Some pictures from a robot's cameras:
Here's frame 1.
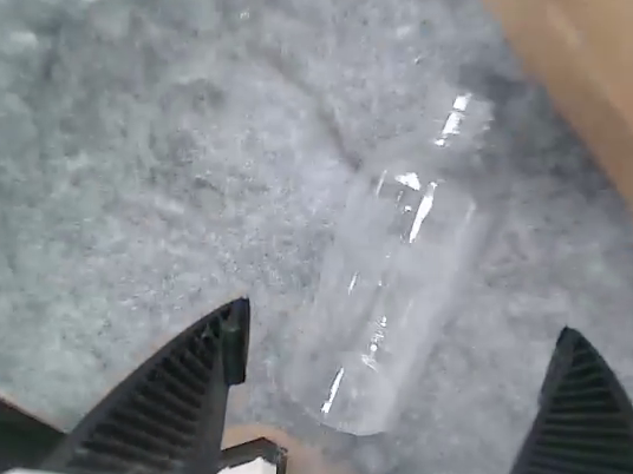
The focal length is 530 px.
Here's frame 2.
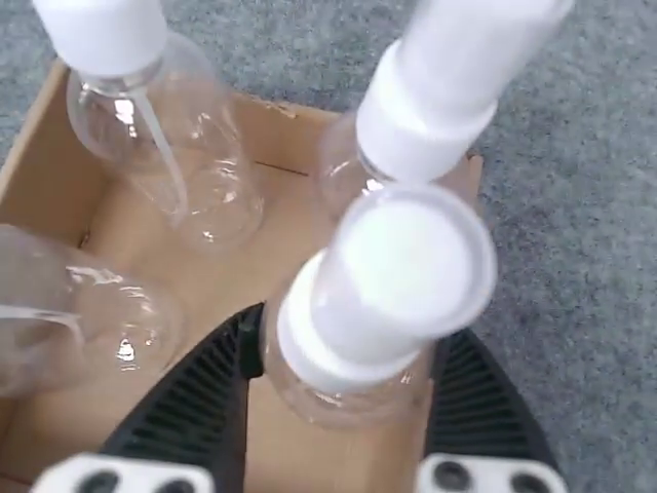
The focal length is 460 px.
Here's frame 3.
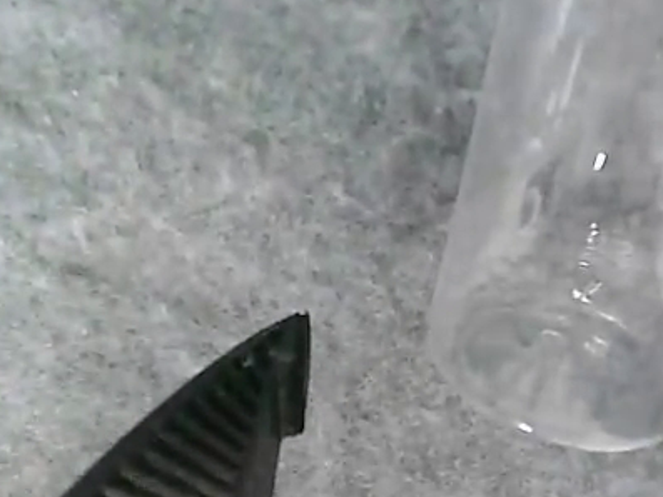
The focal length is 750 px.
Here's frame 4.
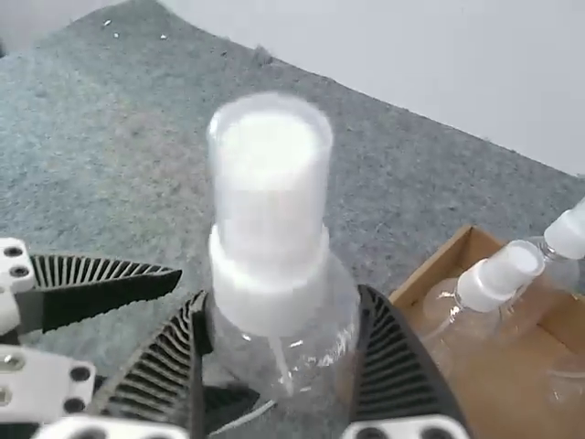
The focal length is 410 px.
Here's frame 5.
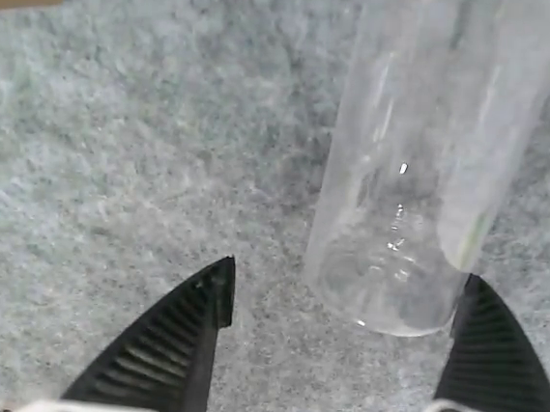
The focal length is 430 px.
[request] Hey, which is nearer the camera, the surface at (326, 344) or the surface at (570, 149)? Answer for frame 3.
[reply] The surface at (570, 149) is closer.
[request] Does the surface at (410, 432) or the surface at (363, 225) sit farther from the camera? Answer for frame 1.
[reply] The more distant is the surface at (410, 432).
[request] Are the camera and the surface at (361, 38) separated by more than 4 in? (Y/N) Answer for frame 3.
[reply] Y
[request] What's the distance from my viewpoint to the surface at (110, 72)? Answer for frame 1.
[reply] The camera is 6.7 in from the surface at (110, 72).
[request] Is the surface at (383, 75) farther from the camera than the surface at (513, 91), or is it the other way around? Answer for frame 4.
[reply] The surface at (383, 75), it's more distant.
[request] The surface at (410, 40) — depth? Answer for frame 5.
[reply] 4.6 in or so.
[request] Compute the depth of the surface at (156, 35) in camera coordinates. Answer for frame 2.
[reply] I'd estimate 3.9 in.
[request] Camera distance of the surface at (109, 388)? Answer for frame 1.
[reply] The depth is 8.5 in.
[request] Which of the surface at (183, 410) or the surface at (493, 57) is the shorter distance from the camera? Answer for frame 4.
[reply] I'd say the surface at (183, 410).
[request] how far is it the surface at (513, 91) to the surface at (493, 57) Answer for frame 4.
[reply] Just about 1.6 in.
